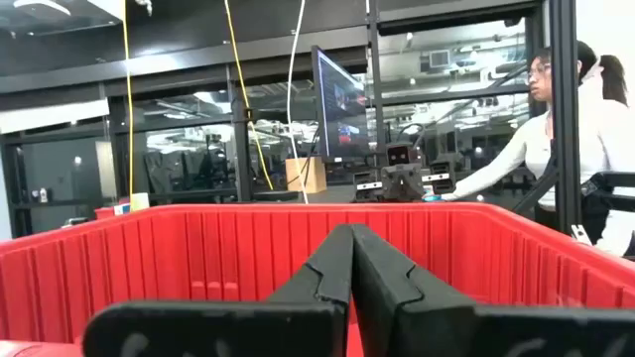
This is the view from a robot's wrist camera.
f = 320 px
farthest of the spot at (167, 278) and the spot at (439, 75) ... spot at (439, 75)
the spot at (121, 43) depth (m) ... 3.58
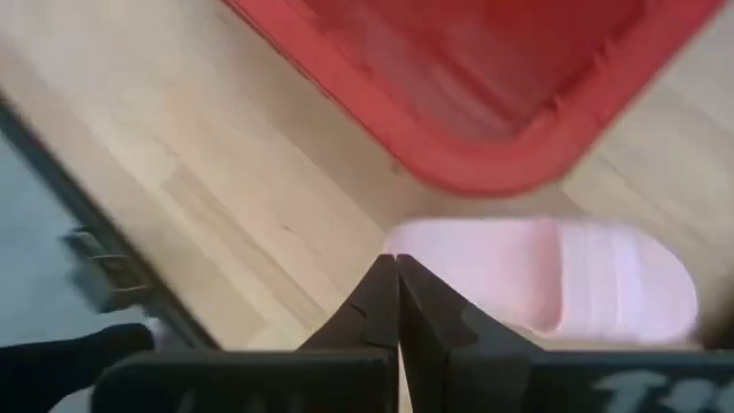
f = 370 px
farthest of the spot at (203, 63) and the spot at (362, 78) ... spot at (203, 63)
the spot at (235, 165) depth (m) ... 0.39
